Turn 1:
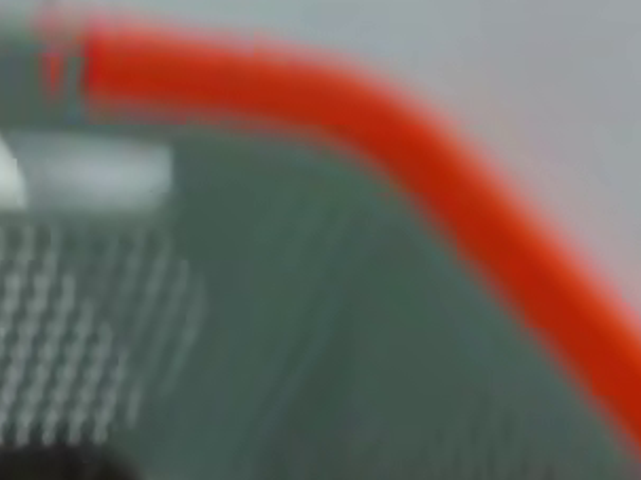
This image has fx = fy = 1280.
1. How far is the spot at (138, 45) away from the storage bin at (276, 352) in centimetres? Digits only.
14.4
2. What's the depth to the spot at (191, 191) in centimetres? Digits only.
42.7
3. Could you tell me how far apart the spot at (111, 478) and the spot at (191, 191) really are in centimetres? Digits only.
10.0
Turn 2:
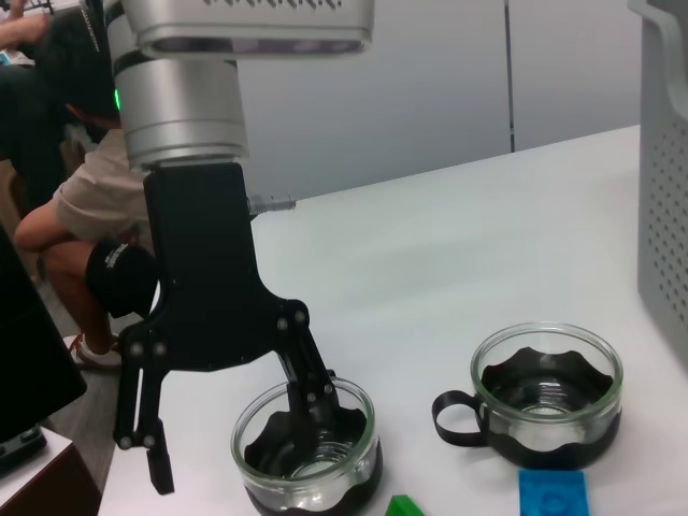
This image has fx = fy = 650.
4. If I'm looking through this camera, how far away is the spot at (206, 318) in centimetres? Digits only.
28.2
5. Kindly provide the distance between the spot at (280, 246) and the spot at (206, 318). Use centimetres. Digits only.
32.3
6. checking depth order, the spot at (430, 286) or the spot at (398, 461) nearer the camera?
spot at (398, 461)
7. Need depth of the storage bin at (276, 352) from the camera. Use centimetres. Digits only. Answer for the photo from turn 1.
47.5
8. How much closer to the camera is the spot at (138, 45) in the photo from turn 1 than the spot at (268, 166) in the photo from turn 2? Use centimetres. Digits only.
41.1
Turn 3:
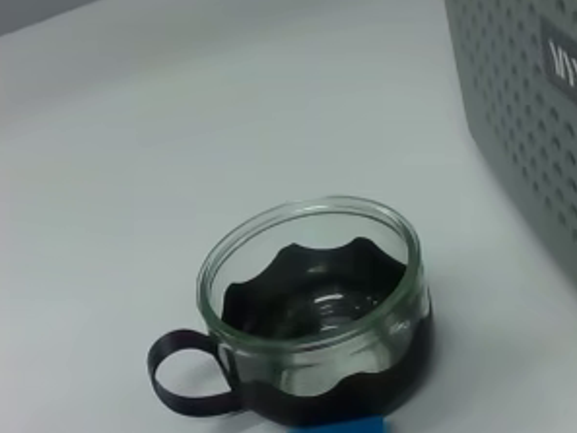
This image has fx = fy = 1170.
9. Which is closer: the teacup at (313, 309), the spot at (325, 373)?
spot at (325, 373)
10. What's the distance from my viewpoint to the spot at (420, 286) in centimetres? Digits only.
37.4
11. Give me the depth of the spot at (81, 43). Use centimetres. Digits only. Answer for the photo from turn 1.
36.7
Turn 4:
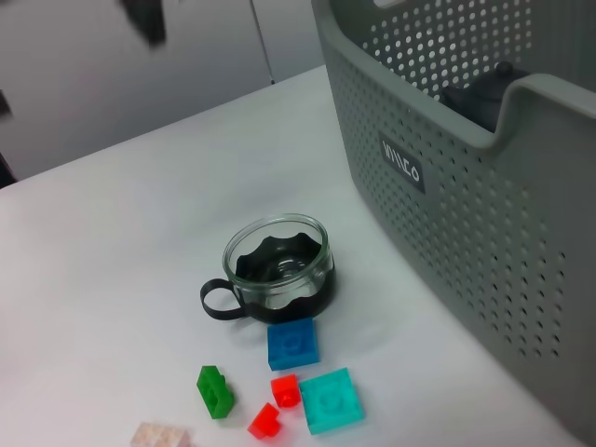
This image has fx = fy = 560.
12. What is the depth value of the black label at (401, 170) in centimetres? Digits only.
33.9
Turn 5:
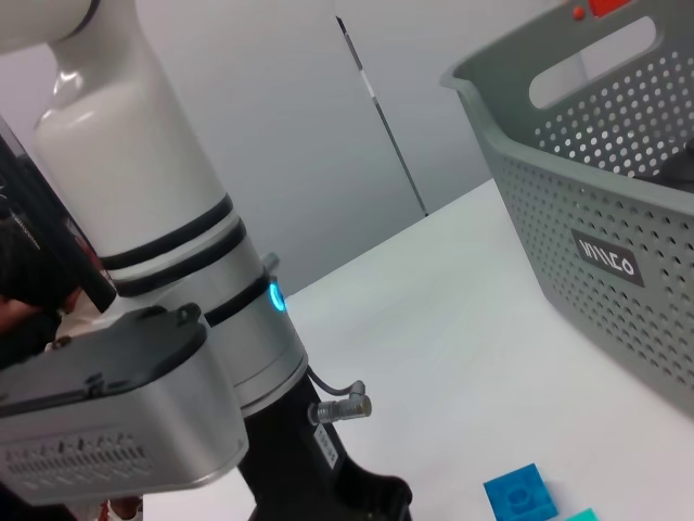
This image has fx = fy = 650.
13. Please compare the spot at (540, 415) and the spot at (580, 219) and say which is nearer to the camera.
spot at (580, 219)
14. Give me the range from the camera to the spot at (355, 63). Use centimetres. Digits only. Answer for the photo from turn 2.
72.5
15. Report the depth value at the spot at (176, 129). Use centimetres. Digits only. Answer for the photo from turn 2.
27.0
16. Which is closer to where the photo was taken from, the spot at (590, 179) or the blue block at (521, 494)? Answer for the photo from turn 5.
spot at (590, 179)
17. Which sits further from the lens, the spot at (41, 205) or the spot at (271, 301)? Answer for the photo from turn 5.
spot at (41, 205)
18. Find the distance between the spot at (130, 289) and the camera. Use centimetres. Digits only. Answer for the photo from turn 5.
26.8
